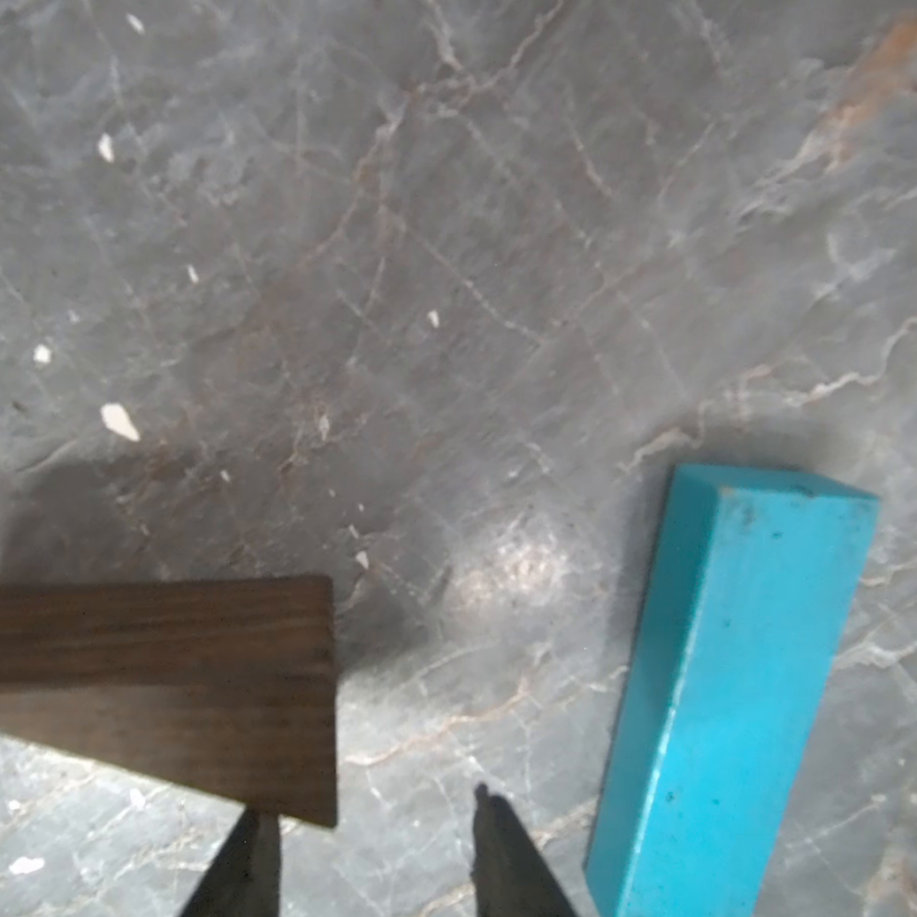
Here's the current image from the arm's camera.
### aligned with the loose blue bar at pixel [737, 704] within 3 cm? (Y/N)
N

